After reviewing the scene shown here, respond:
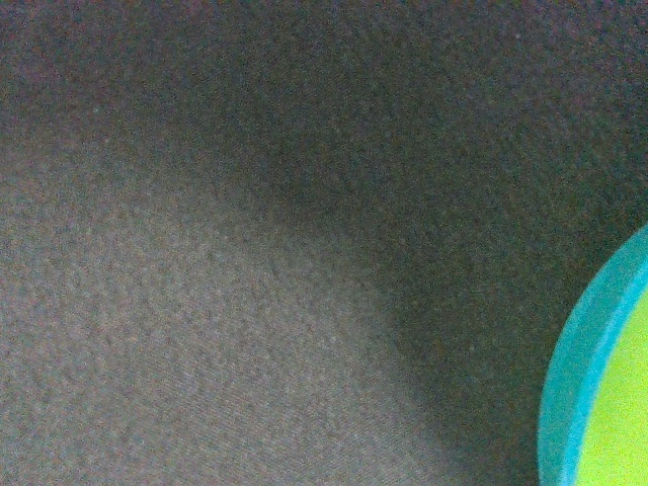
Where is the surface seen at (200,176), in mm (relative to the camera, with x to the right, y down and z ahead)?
(-24, -13, 119)

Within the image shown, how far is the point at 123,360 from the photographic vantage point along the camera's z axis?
11.9cm

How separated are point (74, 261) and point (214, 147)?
1.37 inches

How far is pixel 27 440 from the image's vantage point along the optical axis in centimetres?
11.9

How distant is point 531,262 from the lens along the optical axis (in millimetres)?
116

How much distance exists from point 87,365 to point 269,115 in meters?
0.059

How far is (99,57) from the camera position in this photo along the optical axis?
0.120 m

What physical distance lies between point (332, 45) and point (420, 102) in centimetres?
2.0

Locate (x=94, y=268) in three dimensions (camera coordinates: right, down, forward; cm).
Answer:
(-4.4, 0.5, 11.9)

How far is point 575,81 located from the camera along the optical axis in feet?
0.381

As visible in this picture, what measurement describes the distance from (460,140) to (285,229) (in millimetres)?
37

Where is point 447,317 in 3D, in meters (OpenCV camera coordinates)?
(0.023, 0.014, 0.117)

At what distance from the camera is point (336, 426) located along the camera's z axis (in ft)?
0.385

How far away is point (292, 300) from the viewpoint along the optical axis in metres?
0.118

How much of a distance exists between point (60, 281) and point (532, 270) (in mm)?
90

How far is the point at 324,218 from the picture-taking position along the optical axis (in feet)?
0.387

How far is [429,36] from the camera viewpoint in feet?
0.385
